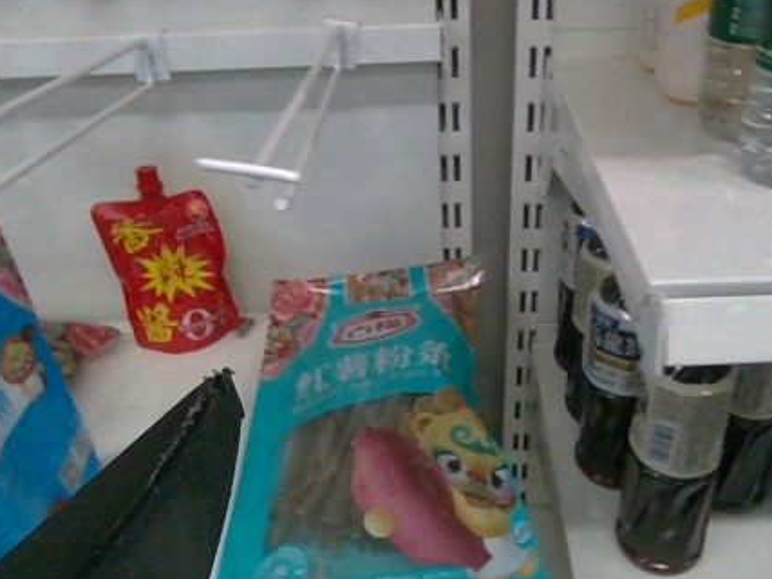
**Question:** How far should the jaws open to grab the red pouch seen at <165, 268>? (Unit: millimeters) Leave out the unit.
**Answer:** 95

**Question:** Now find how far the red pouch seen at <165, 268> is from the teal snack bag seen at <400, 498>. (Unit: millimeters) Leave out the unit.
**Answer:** 306

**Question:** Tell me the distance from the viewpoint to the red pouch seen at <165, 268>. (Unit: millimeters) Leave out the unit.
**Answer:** 620

